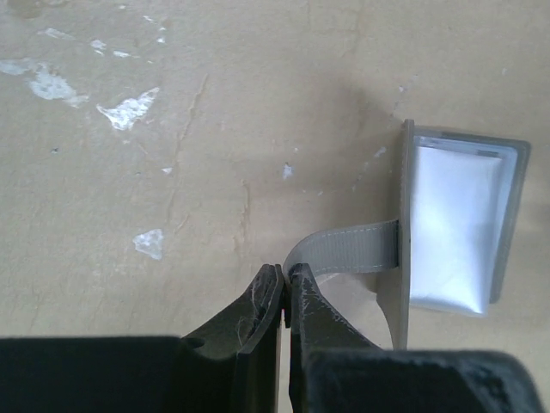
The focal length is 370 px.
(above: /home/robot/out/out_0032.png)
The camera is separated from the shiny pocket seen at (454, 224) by 21.1 cm.
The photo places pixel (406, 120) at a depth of 20.3 cm.
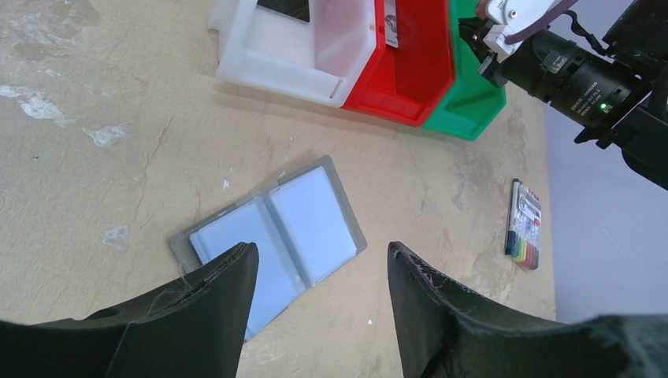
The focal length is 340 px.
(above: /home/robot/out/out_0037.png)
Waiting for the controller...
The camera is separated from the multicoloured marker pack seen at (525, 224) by 59.8 cm.
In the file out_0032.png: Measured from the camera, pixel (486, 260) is 21.7 cm away.
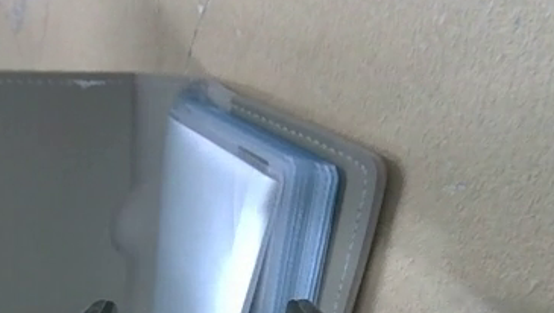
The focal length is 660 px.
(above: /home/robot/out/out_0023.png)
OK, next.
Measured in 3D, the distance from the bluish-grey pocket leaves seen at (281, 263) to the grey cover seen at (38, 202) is 8.8 cm.
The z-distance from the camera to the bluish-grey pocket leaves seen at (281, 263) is 17.7 cm.
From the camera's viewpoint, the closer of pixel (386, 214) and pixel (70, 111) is pixel (386, 214).
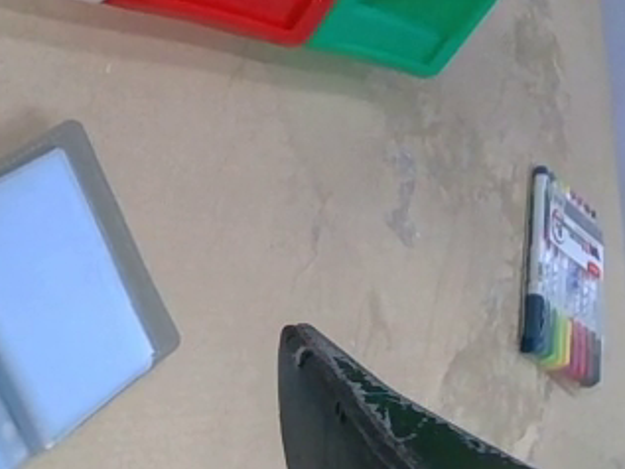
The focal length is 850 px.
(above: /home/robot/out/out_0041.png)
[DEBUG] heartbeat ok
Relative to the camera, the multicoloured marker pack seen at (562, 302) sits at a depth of 65.3 cm.
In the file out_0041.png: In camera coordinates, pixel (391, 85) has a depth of 52.6 cm.
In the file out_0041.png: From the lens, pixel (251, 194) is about 41.6 cm away.
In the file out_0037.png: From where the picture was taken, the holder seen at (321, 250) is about 30.8 cm away.
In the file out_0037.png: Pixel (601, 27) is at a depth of 70.1 cm.
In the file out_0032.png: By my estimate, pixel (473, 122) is 20.8 cm from the camera.
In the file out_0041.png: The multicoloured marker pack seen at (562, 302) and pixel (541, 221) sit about 6.0 cm from each other.
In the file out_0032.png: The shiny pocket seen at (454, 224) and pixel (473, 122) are 6.1 cm apart.
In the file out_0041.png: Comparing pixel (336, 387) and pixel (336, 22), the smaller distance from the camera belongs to pixel (336, 387).
